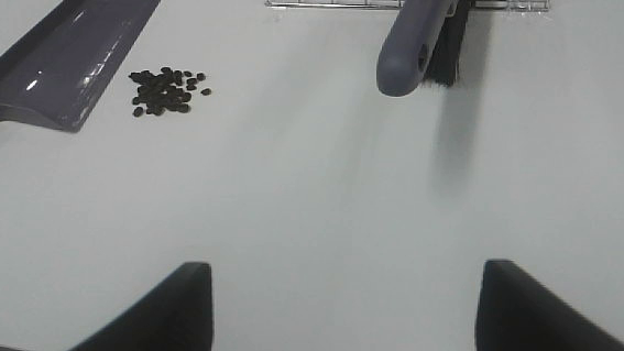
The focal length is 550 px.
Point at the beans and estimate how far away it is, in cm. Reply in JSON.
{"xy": [165, 92], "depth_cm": 52.3}
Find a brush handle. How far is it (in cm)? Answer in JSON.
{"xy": [425, 6], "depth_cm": 36.1}
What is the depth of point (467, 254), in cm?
38.4
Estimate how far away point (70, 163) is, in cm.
47.6
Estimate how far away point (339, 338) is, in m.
0.35
